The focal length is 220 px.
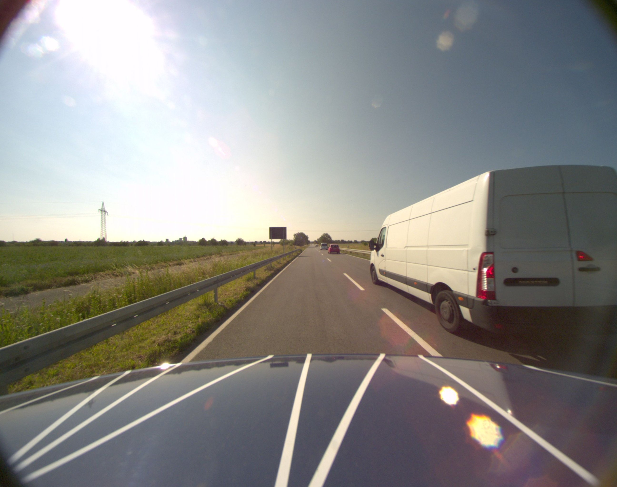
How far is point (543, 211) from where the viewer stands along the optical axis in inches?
81.7

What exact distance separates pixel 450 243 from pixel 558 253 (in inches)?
59.3

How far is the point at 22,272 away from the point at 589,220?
654 inches

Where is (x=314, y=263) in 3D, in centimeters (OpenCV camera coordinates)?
(38, 149, 1883)

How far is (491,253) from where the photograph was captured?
8.60ft

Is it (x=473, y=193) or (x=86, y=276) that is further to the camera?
(x=86, y=276)

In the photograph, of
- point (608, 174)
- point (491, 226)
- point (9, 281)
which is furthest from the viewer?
point (9, 281)

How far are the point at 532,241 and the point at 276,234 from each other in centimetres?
3029

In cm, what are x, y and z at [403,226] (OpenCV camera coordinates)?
(229, -49, 531)

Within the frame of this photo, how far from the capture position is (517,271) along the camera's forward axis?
7.39ft

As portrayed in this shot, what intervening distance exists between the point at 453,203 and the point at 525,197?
124cm

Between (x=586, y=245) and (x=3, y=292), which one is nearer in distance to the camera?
(x=586, y=245)

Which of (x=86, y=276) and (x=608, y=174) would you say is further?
(x=86, y=276)

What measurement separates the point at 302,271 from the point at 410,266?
8.91 m

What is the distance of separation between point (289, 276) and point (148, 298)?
6295mm

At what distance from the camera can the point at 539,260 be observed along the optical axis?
205 cm

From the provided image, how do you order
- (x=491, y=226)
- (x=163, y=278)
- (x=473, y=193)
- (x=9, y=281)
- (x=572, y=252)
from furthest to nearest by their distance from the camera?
(x=9, y=281) → (x=163, y=278) → (x=473, y=193) → (x=491, y=226) → (x=572, y=252)

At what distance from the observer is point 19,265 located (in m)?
12.8

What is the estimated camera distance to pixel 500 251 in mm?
2504

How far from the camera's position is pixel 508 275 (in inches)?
92.8

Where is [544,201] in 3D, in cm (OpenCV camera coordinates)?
(225, -43, 208)

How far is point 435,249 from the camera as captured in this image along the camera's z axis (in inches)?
151

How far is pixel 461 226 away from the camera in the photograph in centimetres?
321
